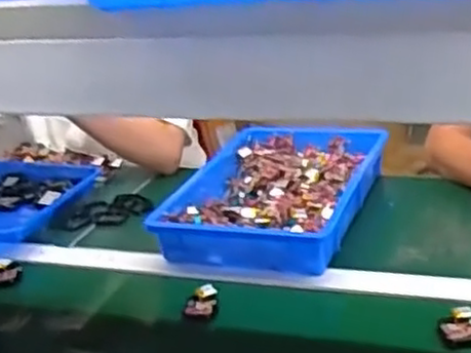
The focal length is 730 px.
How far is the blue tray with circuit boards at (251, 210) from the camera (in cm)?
107.7
